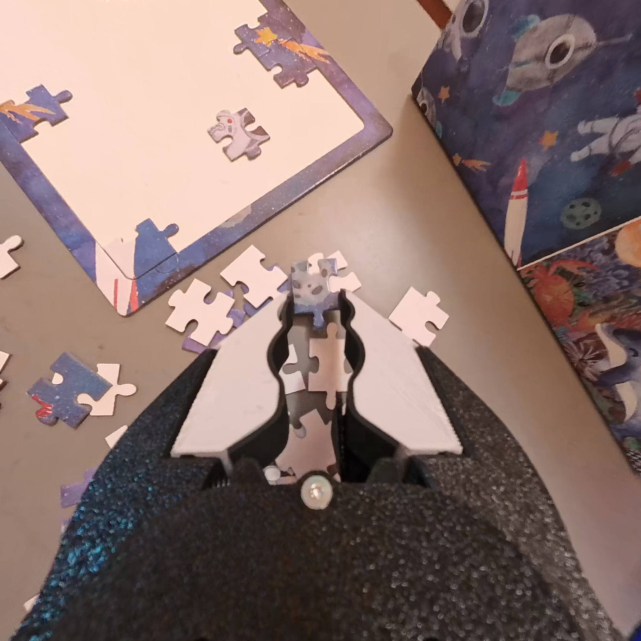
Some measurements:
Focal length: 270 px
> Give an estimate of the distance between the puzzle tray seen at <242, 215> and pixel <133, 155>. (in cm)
7.7cm
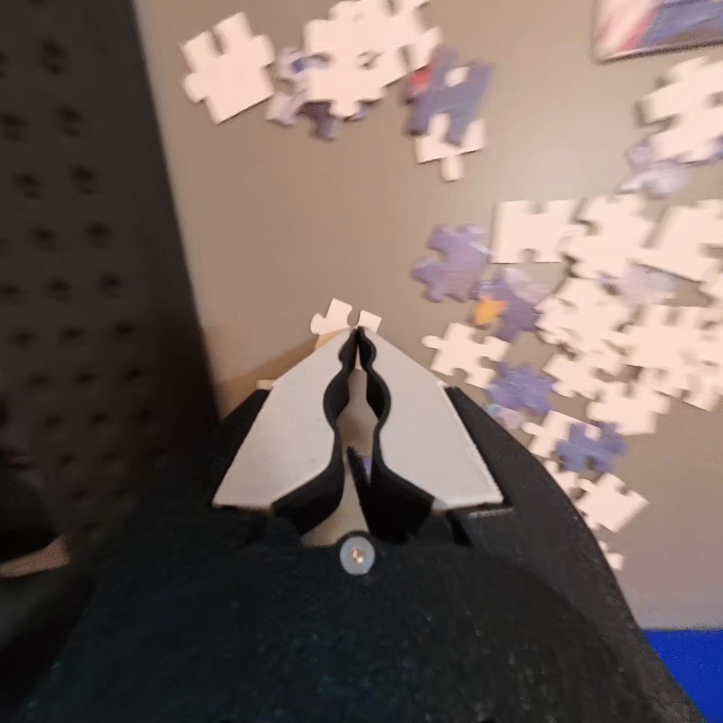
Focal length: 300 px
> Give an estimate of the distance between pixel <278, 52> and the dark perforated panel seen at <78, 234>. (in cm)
11.8cm
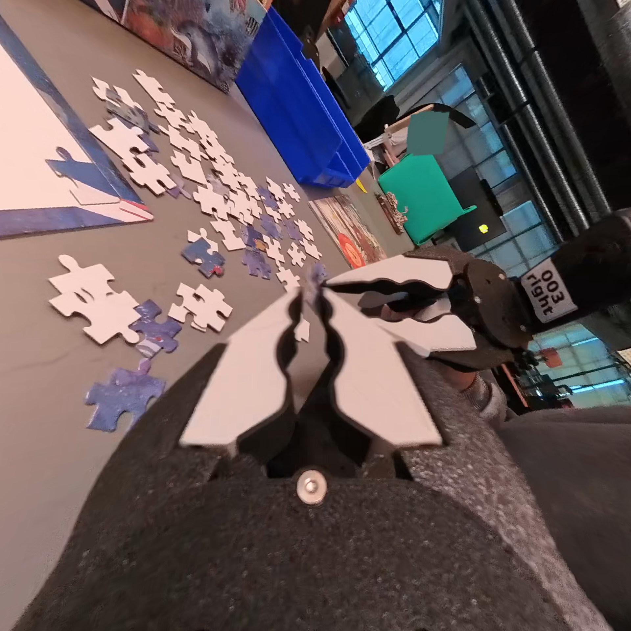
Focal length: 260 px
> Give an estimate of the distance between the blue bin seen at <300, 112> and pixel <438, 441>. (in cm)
51.1cm
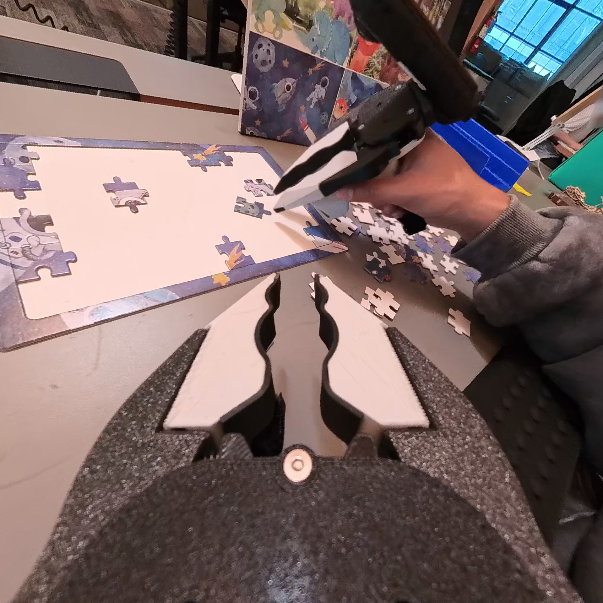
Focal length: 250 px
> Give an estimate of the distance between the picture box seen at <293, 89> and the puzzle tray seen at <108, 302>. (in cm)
38.2cm
